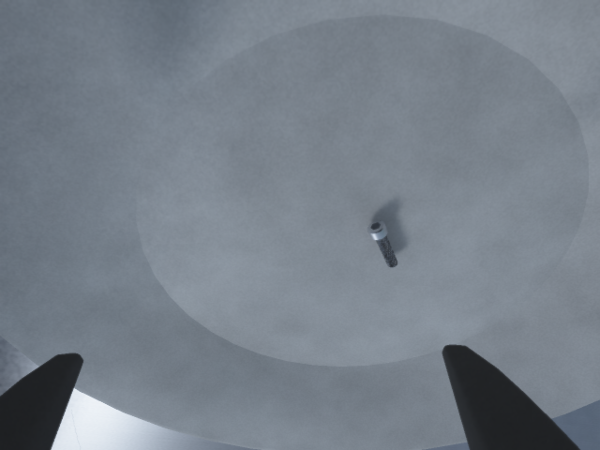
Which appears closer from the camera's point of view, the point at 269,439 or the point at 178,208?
the point at 178,208

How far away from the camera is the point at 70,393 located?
0.348ft

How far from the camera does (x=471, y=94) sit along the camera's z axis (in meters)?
0.107

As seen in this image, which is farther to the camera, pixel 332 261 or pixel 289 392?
pixel 289 392

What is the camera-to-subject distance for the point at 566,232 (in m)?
0.138

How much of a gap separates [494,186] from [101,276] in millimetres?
139

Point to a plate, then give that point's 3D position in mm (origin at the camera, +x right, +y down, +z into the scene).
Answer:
(266,195), at (-11, -10, 128)

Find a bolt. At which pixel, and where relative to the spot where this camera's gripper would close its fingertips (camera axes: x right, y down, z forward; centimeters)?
[382,241], offset (3.8, -3.1, 2.2)

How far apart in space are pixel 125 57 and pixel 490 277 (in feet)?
0.465

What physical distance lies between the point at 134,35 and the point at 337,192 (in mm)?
70

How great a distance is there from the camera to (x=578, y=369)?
0.556ft

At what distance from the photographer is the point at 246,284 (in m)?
0.155

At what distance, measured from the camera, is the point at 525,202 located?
5.10 inches

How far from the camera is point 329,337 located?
17.7cm

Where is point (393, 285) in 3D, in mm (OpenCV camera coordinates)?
(36, 24, 155)

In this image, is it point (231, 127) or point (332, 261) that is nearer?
point (231, 127)

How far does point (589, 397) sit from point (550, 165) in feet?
0.388

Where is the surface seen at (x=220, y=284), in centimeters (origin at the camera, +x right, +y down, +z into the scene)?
(-3.1, 2.3, 15.5)

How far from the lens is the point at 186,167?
12.2cm
